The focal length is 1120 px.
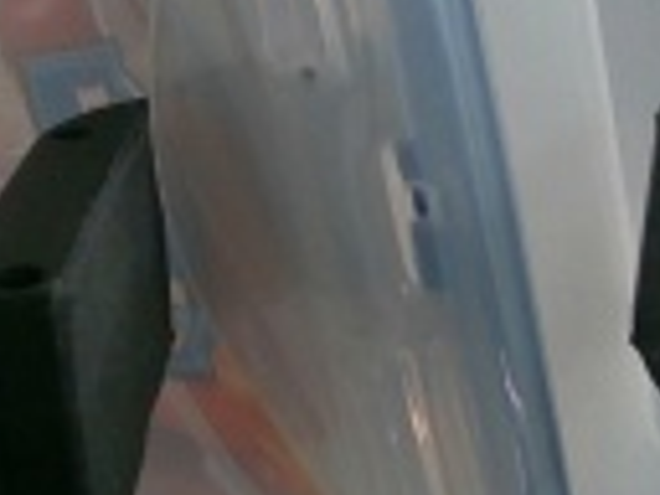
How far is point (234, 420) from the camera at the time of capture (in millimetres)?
132

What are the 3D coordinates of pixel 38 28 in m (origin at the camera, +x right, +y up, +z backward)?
(-0.034, 0.026, -0.131)

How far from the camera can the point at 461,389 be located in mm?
107

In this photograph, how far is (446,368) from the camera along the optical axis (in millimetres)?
107

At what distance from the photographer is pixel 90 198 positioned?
0.299 feet

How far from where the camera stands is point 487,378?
10.6 centimetres

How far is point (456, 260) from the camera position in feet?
0.34

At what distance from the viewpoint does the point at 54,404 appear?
7.9 cm

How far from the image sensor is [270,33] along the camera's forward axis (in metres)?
0.10

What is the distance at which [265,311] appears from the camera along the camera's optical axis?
12.0 centimetres
